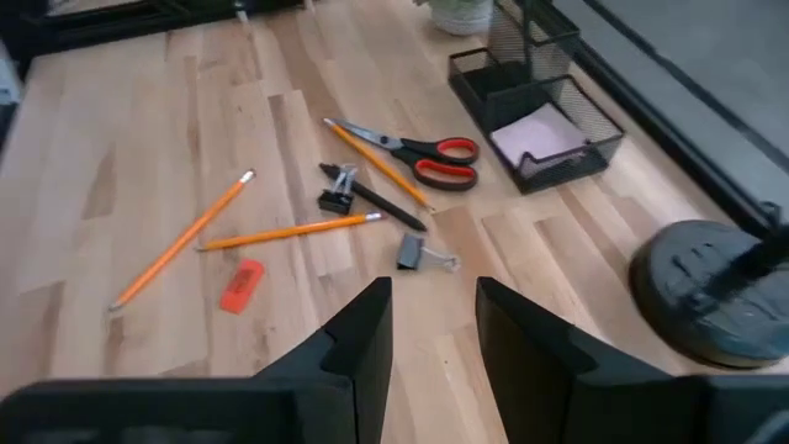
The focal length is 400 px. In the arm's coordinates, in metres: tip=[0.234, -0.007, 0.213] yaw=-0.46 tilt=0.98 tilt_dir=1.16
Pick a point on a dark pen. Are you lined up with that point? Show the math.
Dark pen: pixel (365, 193)
Spot straight below the gripper: (441, 428)
Error right in the image ≈ -0.065 m
Error up in the image ≈ 0.215 m
Image right, in the arm's axes = (cos(yaw), sin(yaw)) = (cos(-0.46), sin(-0.46)) = (0.896, -0.444)
Image up, in the arm's axes = (-sin(yaw), cos(yaw)) = (0.444, 0.896)
Move = error right · image right + error up · image up = -0.065 · (0.896, -0.444) + 0.215 · (0.444, 0.896) = (0.037, 0.222) m
Target = tip + move = (0.234, -0.007) + (0.037, 0.222) = (0.271, 0.215) m
Distance to move = √(0.037² + 0.222²) = 0.225 m
Lined up (within 0.02 m)? 0.225 ≥ 0.02, so no
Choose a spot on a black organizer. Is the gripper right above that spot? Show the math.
Black organizer: pixel (527, 45)
Spot straight below the gripper: (441, 428)
Error right in the image ≈ 0.109 m
Error up in the image ≈ 0.350 m
Image right, in the arm's axes = (cos(yaw), sin(yaw)) = (cos(-0.46), sin(-0.46)) = (0.896, -0.444)
Image up, in the arm's axes = (-sin(yaw), cos(yaw)) = (0.444, 0.896)
Move = error right · image right + error up · image up = 0.109 · (0.896, -0.444) + 0.350 · (0.444, 0.896) = (0.253, 0.265) m
Target = tip + move = (0.234, -0.007) + (0.253, 0.265) = (0.487, 0.258) m
Distance to move = √(0.253² + 0.265²) = 0.366 m
Lined up (within 0.02 m)? 0.366 ≥ 0.02, so no
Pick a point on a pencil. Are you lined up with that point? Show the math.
Pencil: pixel (234, 190)
Spot straight below the gripper: (441, 428)
Error right in the image ≈ -0.205 m
Error up in the image ≈ 0.224 m
Image right, in the arm's axes = (cos(yaw), sin(yaw)) = (cos(-0.46), sin(-0.46)) = (0.896, -0.444)
Image up, in the arm's axes = (-sin(yaw), cos(yaw)) = (0.444, 0.896)
Move = error right · image right + error up · image up = -0.205 · (0.896, -0.444) + 0.224 · (0.444, 0.896) = (-0.084, 0.292) m
Target = tip + move = (0.234, -0.007) + (-0.084, 0.292) = (0.150, 0.285) m
Distance to move = √((-0.084)² + 0.292²) = 0.304 m
Lined up (within 0.02 m)? 0.304 ≥ 0.02, so no
